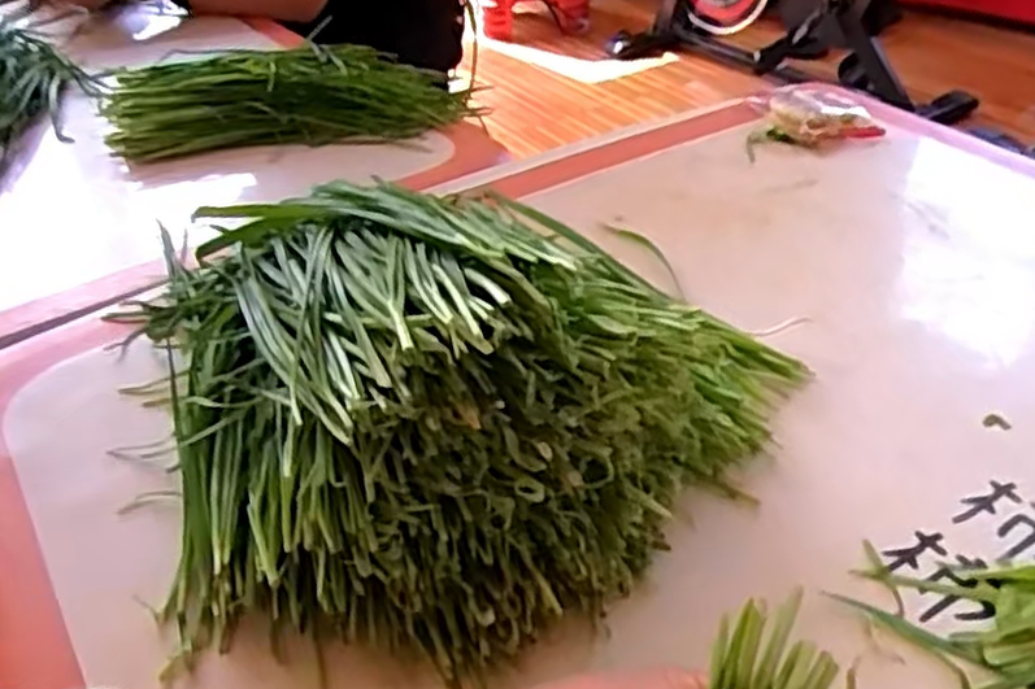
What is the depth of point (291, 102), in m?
0.814
